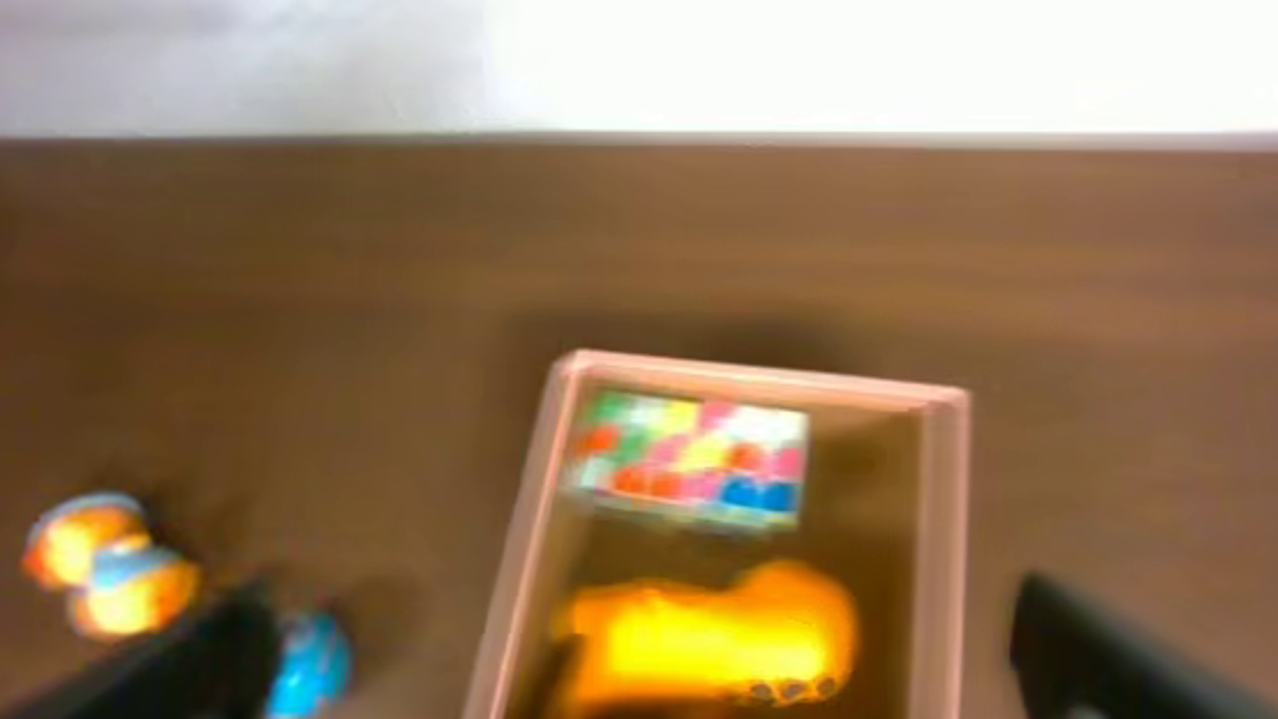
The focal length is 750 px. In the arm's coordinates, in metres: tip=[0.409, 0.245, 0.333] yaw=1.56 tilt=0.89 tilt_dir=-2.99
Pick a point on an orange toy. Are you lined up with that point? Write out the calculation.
Orange toy: at (752, 646)
Spot straight below the gripper: (746, 680)
Error right in the image ≈ 0.004 m
Error up in the image ≈ 0.014 m
Image right, in the arm's axes = (cos(yaw), sin(yaw)) = (cos(1.56), sin(1.56)) = (0.011, 1.000)
Image up, in the arm's axes = (-sin(yaw), cos(yaw)) = (-1.000, 0.011)
Move = error right × image right + error up × image up = 0.004 × (0.011, 1.000) + 0.014 × (-1.000, 0.011) = (-0.014, 0.004) m
New position = tip + move = (0.409, 0.245) + (-0.014, 0.004) = (0.395, 0.249) m
Distance to move = √((-0.014)² + 0.004²) = 0.015 m
Lined up (within 0.02 m)? 0.015 < 0.02, so yes
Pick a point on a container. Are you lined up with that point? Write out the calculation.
Container: at (879, 532)
Spot straight below the gripper: (746, 680)
Error right in the image ≈ 0.074 m
Error up in the image ≈ 0.076 m
Image right, in the arm's axes = (cos(yaw), sin(yaw)) = (cos(1.56), sin(1.56)) = (0.011, 1.000)
Image up, in the arm's axes = (-sin(yaw), cos(yaw)) = (-1.000, 0.011)
Move = error right × image right + error up × image up = 0.074 × (0.011, 1.000) + 0.076 × (-1.000, 0.011) = (-0.075, 0.075) m
New position = tip + move = (0.409, 0.245) + (-0.075, 0.075) = (0.334, 0.320) m
Distance to move = √((-0.075)² + 0.075²) = 0.106 m
Lined up (within 0.02 m)? 0.106 ≥ 0.02, so no
